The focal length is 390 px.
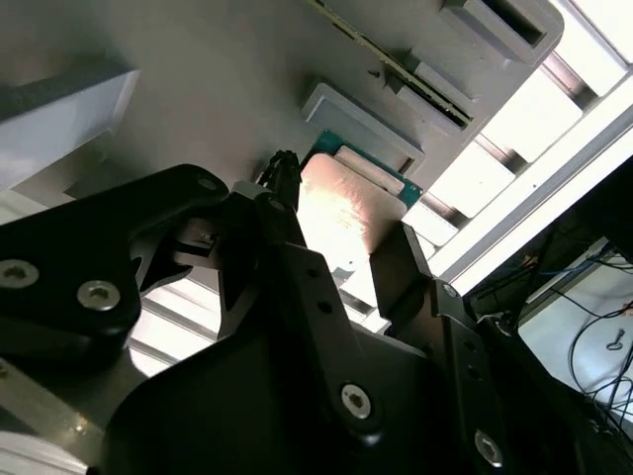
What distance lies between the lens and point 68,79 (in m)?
0.137

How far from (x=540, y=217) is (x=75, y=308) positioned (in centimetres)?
21.8

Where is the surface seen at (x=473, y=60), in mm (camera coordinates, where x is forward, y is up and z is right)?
(162, 73, 66)

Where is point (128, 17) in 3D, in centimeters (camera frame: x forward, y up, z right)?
(15.8, 8.9, -7.7)

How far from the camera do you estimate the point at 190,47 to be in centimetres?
16.4

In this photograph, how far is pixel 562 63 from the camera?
0.170m

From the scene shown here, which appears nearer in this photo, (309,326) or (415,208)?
(309,326)

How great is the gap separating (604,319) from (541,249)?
0.304 m

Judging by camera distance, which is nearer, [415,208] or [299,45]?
[299,45]

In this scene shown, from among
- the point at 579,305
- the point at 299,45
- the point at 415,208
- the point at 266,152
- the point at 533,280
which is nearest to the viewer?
the point at 299,45

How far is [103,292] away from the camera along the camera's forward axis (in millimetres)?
68

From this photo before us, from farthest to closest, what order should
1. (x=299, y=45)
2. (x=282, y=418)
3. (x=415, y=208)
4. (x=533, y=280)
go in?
(x=533, y=280) > (x=415, y=208) > (x=299, y=45) > (x=282, y=418)

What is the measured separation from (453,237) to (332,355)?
0.547 ft

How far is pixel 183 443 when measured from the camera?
5.5 cm

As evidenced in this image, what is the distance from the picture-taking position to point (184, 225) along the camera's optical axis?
0.342 ft

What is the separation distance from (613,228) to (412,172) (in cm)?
93.4

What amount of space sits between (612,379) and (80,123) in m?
1.715

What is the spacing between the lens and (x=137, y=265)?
0.307 ft

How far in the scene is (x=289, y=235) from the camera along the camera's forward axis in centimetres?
10.5

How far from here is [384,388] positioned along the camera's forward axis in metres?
0.078

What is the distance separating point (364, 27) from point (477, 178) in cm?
9.3

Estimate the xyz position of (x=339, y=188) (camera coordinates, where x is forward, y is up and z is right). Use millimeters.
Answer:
(145, 17, 9)

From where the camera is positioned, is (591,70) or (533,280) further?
(533,280)
